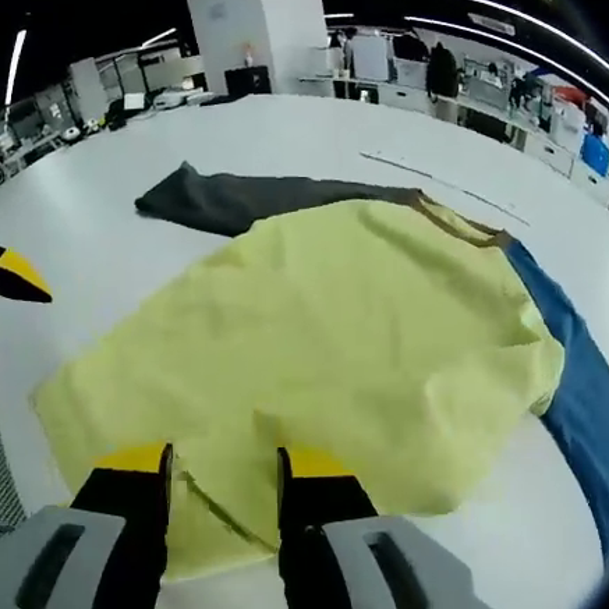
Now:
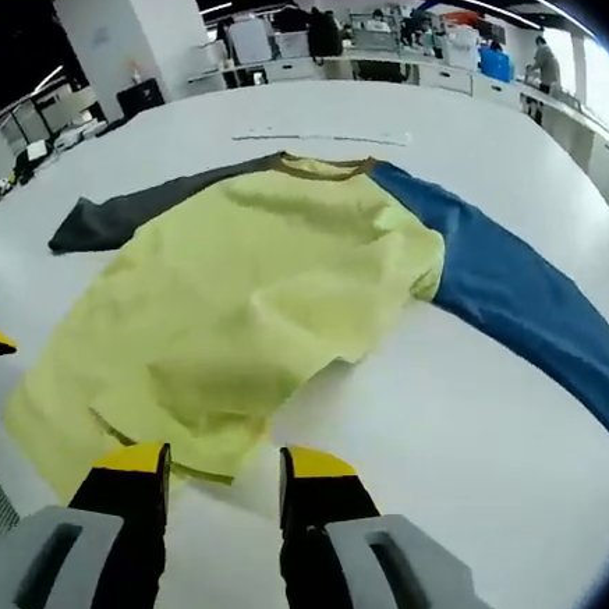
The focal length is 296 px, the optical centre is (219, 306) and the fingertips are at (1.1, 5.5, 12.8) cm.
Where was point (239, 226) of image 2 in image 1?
[374, 262]
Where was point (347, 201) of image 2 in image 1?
[488, 276]
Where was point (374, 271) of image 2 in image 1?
[523, 382]
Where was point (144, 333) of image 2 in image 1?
[253, 363]
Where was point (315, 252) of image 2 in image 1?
[461, 331]
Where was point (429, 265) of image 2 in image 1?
[553, 382]
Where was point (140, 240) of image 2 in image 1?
[256, 236]
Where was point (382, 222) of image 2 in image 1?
[526, 320]
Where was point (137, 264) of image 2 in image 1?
[248, 264]
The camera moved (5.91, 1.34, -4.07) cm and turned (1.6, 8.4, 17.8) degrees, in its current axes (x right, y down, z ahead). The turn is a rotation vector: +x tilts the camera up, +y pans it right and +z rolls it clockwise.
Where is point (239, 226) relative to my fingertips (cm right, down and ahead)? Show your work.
Same point in image 1: (374, 262)
Lens distortion: too large to triangulate
Depth ~ 24.5 cm
Right of the camera ~ 1.7 cm
Down from the camera ~ -6.8 cm
Offset = (right, down, depth) - fingertips = (1.7, -6.8, 24.5) - (1.1, 5.5, 12.8) = (0.6, -12.3, 11.7) cm
Between the fingers? no
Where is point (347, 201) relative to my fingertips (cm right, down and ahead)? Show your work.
Same point in image 1: (488, 276)
Lens distortion: too large to triangulate
Depth ~ 21.8 cm
Right of the camera ~ 10.6 cm
Down from the camera ~ -8.7 cm
Offset = (right, down, depth) - fingertips = (10.6, -8.7, 21.8) - (1.1, 5.5, 12.8) = (9.5, -14.2, 9.0) cm
Between the fingers? no
